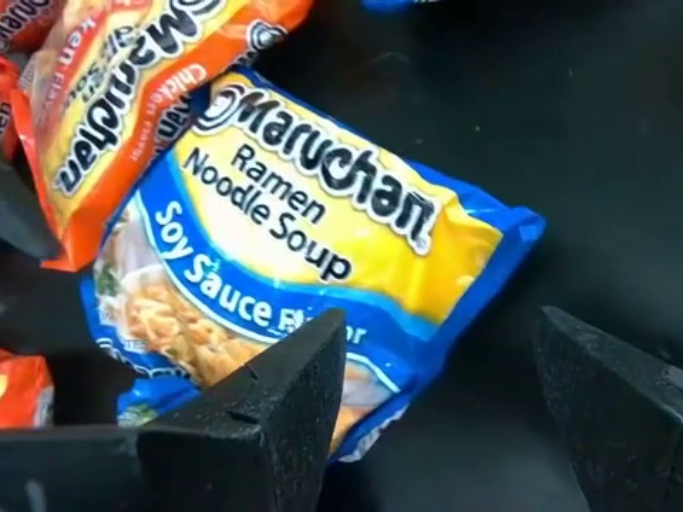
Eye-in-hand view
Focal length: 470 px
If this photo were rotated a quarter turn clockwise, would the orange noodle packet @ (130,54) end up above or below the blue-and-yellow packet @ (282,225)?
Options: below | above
above
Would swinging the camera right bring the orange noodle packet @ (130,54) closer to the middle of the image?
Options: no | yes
no
